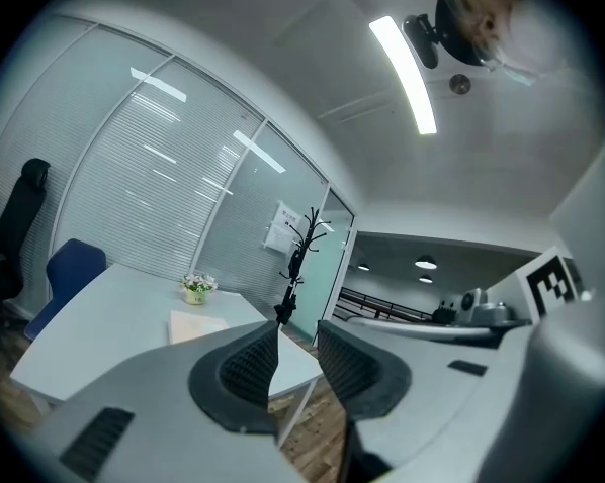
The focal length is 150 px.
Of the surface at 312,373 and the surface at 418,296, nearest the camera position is the surface at 312,373.
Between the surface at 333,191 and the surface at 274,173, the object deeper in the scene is the surface at 333,191.
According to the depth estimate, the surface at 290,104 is 1.41 m from the camera.
